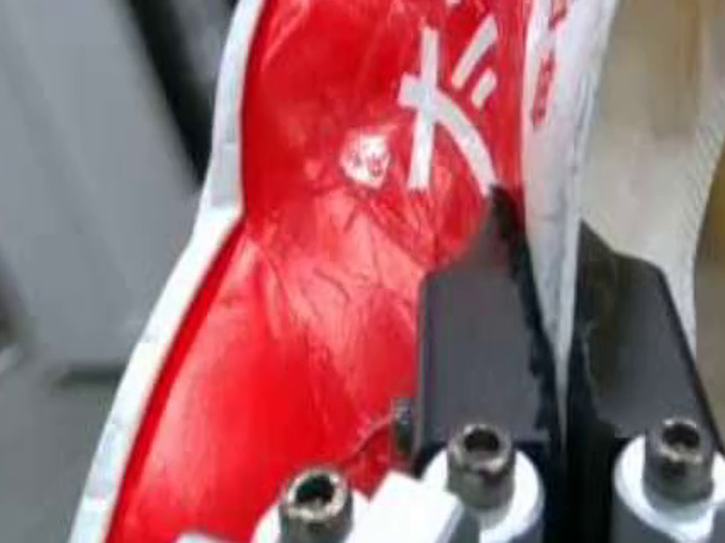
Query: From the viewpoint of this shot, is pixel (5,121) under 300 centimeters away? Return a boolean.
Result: True
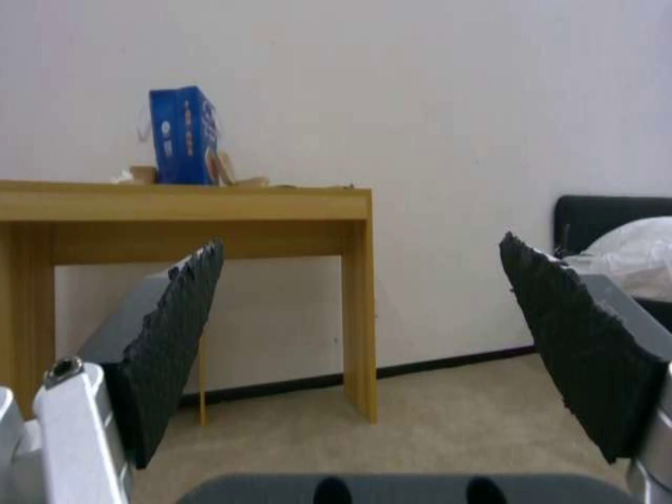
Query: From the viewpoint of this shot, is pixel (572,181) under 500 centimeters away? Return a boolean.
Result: True
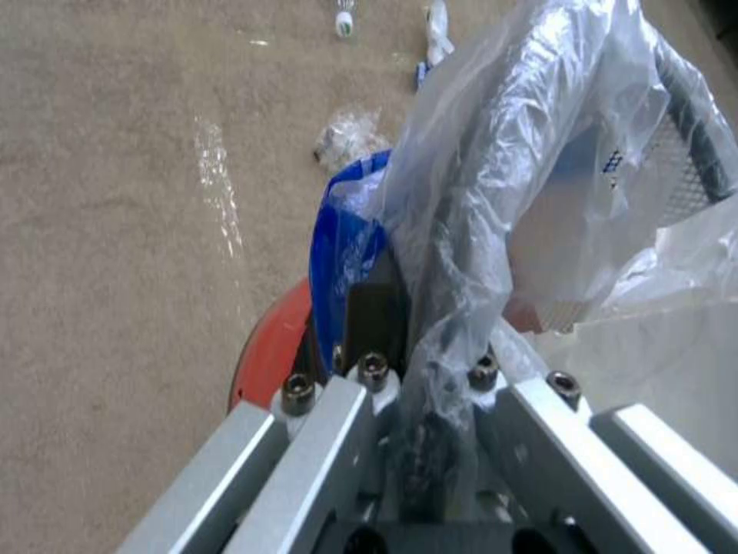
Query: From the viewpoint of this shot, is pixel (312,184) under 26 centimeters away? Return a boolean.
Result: False
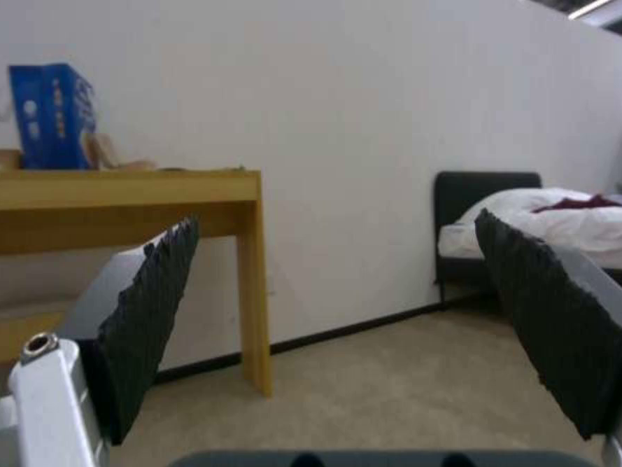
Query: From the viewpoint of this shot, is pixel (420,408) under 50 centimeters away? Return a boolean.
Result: False
